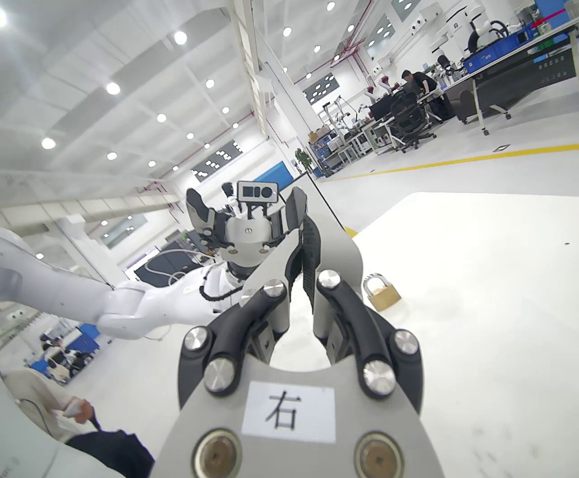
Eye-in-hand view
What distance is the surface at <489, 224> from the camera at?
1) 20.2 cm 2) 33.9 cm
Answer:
2
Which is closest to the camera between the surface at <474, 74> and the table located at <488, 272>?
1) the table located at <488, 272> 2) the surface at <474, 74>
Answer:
1
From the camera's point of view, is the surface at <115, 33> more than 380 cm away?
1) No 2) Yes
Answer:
1
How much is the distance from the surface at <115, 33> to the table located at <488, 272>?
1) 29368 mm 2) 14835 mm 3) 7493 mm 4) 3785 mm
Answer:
4
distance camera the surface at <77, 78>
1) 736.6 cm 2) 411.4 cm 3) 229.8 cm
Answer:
3
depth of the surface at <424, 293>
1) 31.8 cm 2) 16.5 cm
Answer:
1
